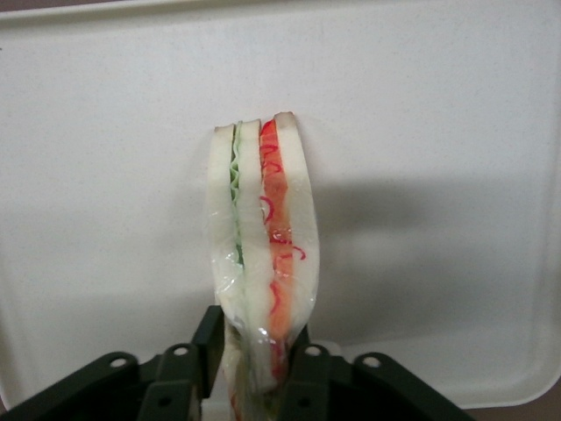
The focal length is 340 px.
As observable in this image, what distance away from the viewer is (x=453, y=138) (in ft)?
0.647

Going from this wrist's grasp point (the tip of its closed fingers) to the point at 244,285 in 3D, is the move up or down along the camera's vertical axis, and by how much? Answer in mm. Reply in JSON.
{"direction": "up", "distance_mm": 24}

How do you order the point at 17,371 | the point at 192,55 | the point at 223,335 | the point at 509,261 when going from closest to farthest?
the point at 223,335 < the point at 192,55 < the point at 509,261 < the point at 17,371

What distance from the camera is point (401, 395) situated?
93 millimetres

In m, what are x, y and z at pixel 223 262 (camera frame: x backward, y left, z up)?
(-0.145, 0.025, -0.020)

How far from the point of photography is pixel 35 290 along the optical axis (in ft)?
0.734

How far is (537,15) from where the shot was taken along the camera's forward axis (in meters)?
0.182

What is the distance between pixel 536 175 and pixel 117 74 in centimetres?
25.1

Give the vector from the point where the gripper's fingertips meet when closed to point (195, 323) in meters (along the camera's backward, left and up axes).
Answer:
(-0.065, 0.046, -0.020)

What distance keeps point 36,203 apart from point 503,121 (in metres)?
0.284

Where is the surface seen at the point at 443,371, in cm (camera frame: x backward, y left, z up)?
(-23.5, -11.1, -10.9)

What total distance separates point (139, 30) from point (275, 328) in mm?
172

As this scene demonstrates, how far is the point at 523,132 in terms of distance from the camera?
0.642 feet

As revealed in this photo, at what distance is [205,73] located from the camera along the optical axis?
0.624 ft

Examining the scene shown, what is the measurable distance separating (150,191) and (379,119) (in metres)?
0.143

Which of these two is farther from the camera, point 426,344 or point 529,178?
point 426,344

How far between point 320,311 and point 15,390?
22.2 cm

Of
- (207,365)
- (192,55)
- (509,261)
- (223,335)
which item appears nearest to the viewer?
(207,365)

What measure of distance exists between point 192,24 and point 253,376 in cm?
17.9

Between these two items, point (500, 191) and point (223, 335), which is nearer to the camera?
point (223, 335)

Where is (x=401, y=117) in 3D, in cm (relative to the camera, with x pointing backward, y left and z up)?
(-19.5, -6.8, 5.6)

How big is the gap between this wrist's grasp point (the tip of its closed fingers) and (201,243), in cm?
7.3

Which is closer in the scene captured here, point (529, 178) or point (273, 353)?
point (273, 353)

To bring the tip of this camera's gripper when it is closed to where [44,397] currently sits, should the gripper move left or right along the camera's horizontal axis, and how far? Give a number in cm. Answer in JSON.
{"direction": "left", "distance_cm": 5.4}

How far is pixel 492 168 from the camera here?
201 mm

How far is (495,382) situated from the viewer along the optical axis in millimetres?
236

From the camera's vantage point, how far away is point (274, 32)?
0.606 ft
